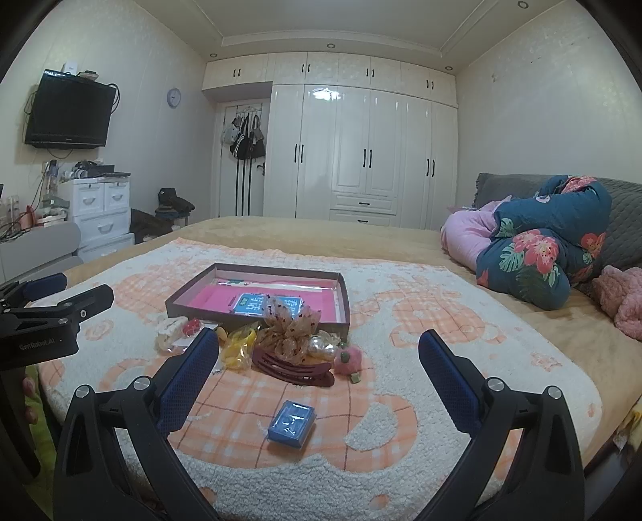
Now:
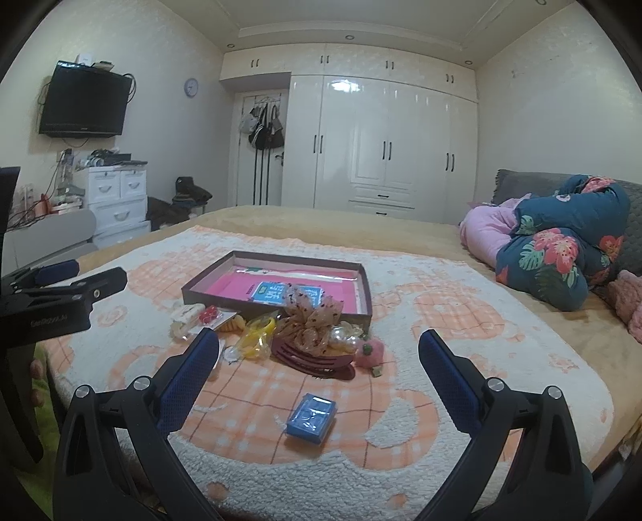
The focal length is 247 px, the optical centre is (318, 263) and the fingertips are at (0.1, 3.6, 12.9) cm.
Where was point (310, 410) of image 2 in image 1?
[290, 416]
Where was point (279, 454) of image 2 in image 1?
[263, 459]
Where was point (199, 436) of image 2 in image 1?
[186, 443]
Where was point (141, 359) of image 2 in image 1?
[128, 371]
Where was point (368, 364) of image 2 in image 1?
[347, 371]
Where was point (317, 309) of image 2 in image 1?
[295, 319]
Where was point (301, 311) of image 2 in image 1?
[280, 321]
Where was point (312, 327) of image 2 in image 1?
[291, 337]
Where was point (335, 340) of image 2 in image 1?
[314, 349]
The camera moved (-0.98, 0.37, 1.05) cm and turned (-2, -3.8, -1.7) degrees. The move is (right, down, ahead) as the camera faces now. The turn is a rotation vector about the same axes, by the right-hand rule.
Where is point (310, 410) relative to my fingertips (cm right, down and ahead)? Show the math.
Match in image 1: (290, 416)
Lens distortion: too large to triangulate
Estimated depth ≈ 18.1 cm
Right of the camera ≈ -0.7 cm
Down from the camera ≈ 12.4 cm
Offset = (right, down, depth) − fingertips = (-0.7, 12.4, 18.1) − (0.1, 3.6, 12.9) = (-0.8, 8.8, 5.2) cm
Is that point where the fingertips would close? no
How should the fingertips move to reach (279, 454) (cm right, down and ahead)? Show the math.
Match in image 1: (263, 459)
Lens distortion: too large to triangulate
Estimated depth ≈ 15.6 cm
Right of the camera ≈ -3.2 cm
Down from the camera ≈ 15.7 cm
Offset = (right, down, depth) − fingertips = (-3.2, 15.7, 15.6) − (0.1, 3.6, 12.9) = (-3.3, 12.1, 2.7) cm
Is that point where the fingertips would close? no
